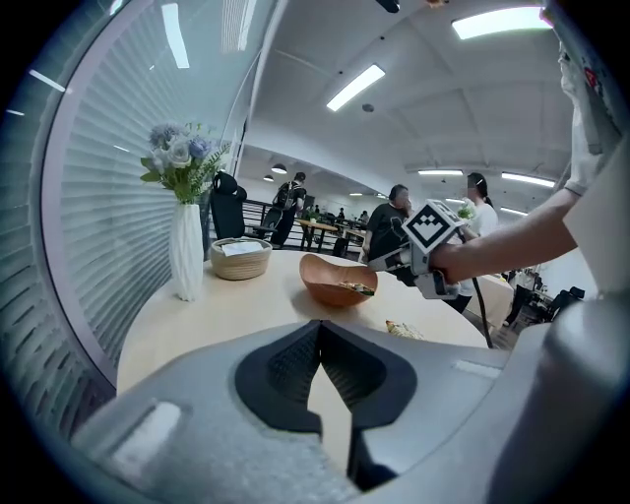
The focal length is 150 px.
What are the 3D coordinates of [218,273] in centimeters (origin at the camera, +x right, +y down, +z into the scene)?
(-29.0, 7.3, 39.0)

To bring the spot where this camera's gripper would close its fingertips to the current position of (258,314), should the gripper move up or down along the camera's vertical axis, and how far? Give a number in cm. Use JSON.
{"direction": "down", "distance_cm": 9.3}

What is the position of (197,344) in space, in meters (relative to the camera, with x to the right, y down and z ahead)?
(-0.199, 0.160, 0.184)

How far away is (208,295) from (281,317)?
0.188m

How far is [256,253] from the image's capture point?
16.89 inches

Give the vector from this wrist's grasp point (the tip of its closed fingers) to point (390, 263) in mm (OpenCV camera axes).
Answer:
(135, -25, 161)

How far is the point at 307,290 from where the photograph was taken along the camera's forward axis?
44.7cm

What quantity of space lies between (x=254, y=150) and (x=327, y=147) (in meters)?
1.738

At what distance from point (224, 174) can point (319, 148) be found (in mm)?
3060

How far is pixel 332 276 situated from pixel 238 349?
46.1 centimetres

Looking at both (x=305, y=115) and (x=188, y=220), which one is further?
(x=305, y=115)

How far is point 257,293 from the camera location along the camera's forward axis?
37.2 centimetres

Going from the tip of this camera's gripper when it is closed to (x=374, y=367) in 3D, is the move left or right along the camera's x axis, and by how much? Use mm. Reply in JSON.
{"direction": "right", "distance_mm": 20}

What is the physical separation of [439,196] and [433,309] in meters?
6.247

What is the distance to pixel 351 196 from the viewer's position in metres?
4.821

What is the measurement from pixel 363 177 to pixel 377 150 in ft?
3.317

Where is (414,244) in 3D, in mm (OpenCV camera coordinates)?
(169, -7, 229)

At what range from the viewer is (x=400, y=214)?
1.599m

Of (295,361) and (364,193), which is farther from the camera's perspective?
(364,193)

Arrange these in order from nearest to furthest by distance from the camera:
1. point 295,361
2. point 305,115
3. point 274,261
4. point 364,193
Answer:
point 295,361, point 274,261, point 305,115, point 364,193

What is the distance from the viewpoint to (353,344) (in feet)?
0.235

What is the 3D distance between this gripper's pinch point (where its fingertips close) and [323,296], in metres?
0.243

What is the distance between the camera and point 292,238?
366.7 cm

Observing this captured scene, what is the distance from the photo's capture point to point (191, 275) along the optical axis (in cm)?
25.5

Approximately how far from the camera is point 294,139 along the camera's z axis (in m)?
2.920

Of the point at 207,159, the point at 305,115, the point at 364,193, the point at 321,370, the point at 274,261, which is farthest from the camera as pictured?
the point at 364,193

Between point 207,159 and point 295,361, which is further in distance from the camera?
point 207,159
